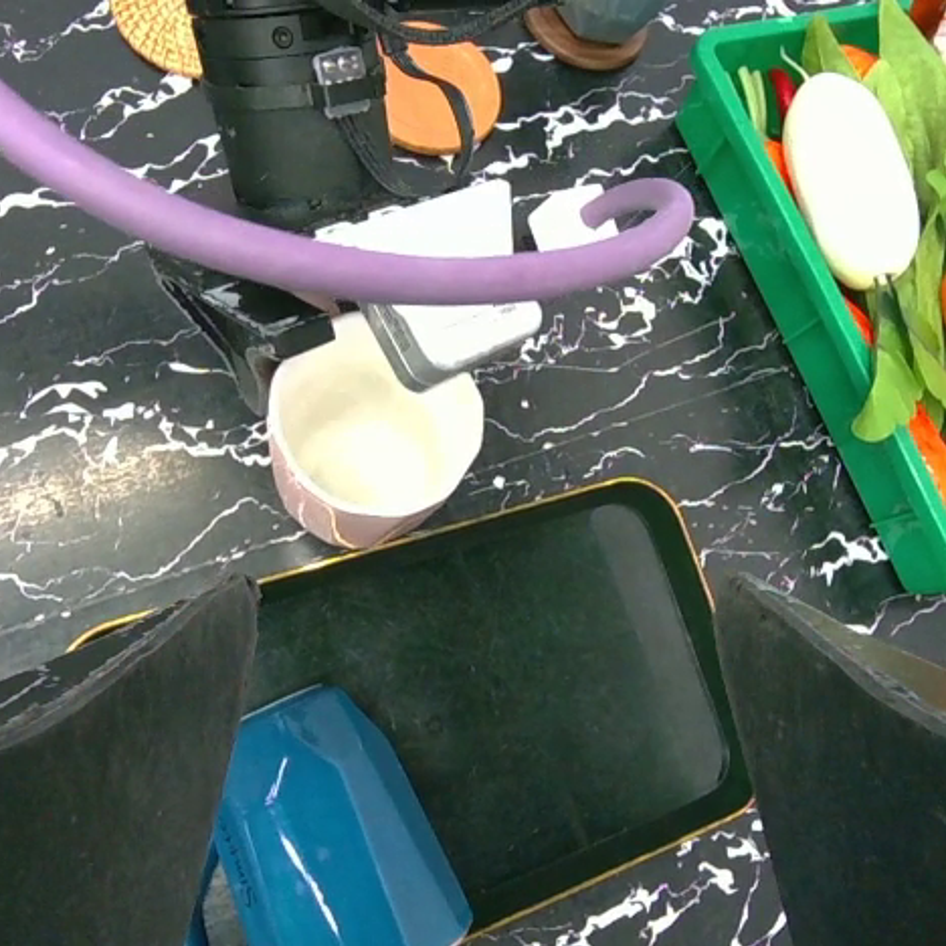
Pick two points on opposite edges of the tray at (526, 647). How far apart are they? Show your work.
True size: about 18.6 cm
Opposite edges: (445, 529), (548, 901)
Apparent size = sqrt((548 - 445)^2 + (901 - 529)^2) = 386 px
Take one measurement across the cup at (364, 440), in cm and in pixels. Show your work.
True size: about 8.0 cm
Opposite edges: (270, 388), (453, 490)
Apparent size = sqrt((453 - 270)^2 + (490 - 388)^2) = 210 px
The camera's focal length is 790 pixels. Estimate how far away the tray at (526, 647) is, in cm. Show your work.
Distance = focal length * true size / apparent size = 790 * 18.6 / 386 = 38.1 cm
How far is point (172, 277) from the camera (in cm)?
28.9
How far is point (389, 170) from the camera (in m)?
0.27
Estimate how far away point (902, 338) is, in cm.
43.7
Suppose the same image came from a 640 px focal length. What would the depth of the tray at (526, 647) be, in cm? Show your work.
Distance = focal length * true size / apparent size = 640 * 18.6 / 386 = 30.8 cm
